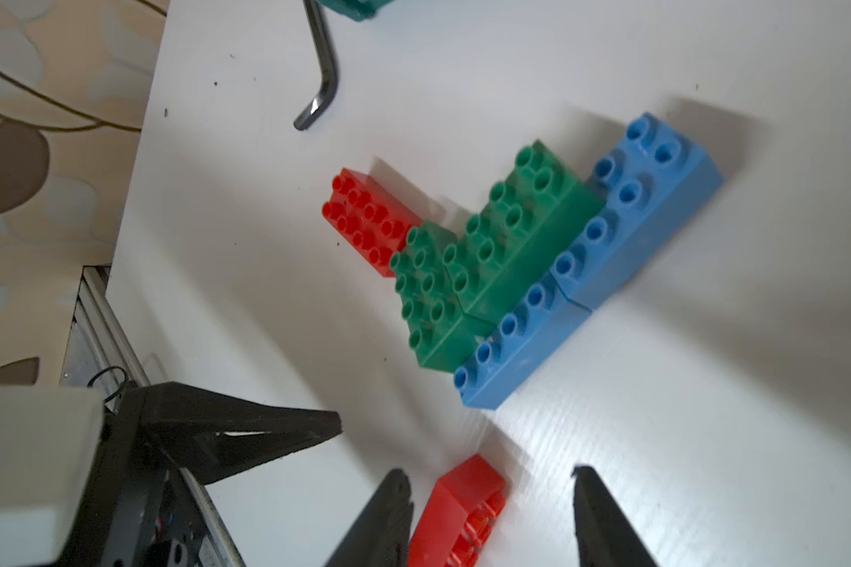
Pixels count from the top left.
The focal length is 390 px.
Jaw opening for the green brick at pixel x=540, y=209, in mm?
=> Something like 33 millimeters.
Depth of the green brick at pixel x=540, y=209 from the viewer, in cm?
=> Roughly 13.6 centimeters from the viewpoint.
